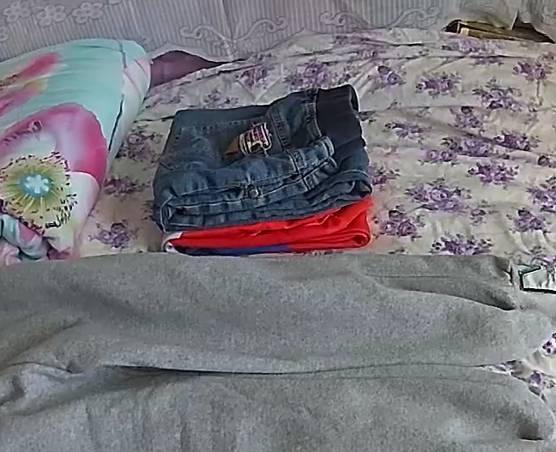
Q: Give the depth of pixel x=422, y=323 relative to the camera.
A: about 43.4 centimetres
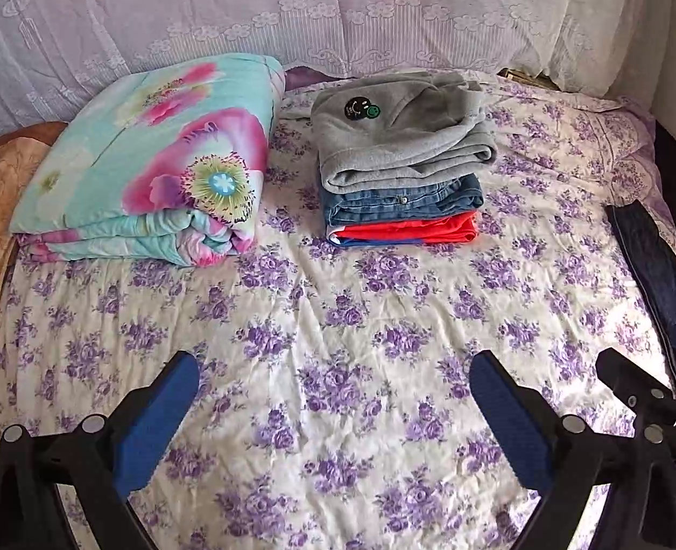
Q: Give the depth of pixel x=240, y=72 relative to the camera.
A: about 48.8 centimetres
